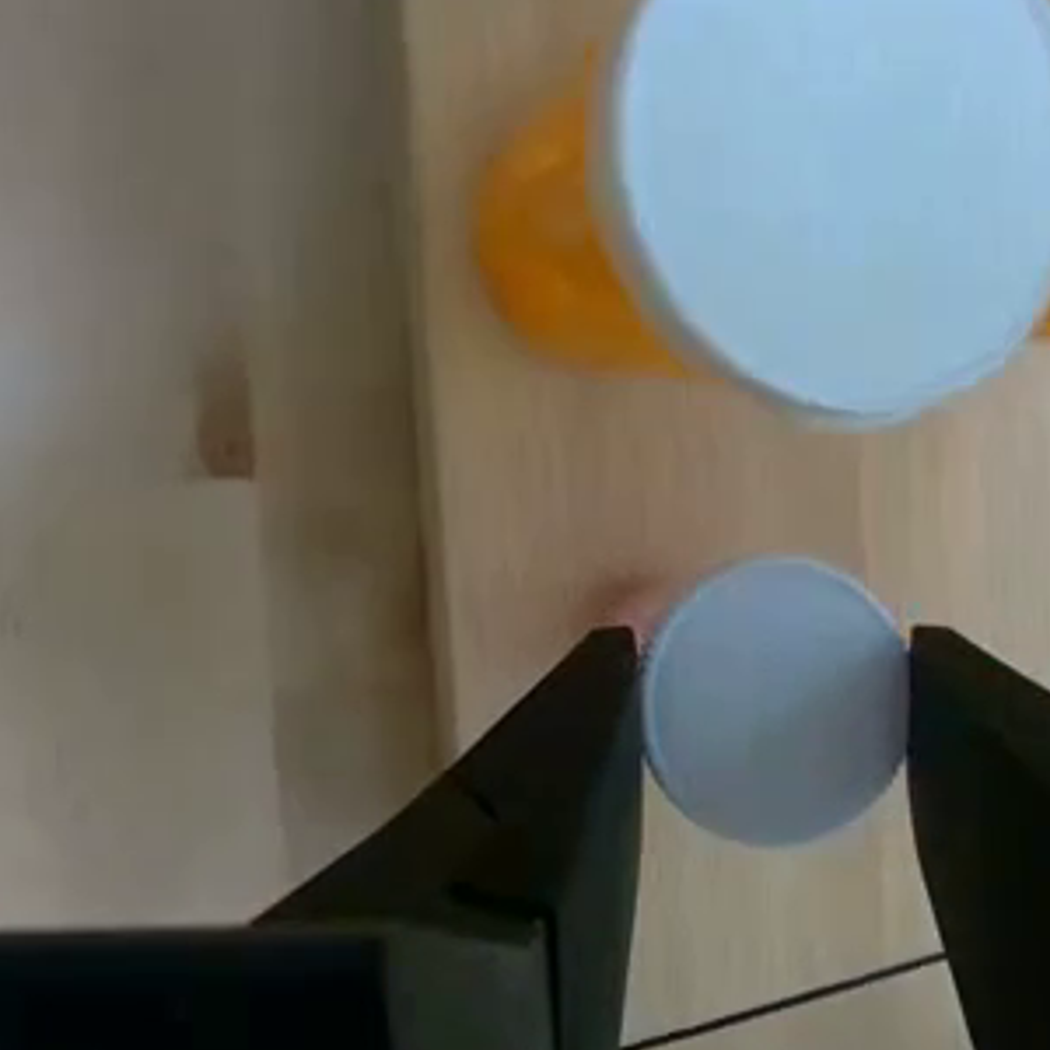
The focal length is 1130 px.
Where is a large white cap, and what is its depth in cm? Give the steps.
Location: (778, 645)
Endpoints: (775, 558), (775, 845)
Span in pixels = 845 - 558 = 287 px
Real span: about 2.5 cm
Depth = focal length * real span / span in pixels = 1130 * 2.5 / 287 = 9.8 cm
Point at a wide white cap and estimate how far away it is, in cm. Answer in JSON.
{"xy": [841, 117], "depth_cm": 8.9}
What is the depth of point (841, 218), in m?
0.090
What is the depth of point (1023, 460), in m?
0.186
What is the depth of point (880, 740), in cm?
9.9
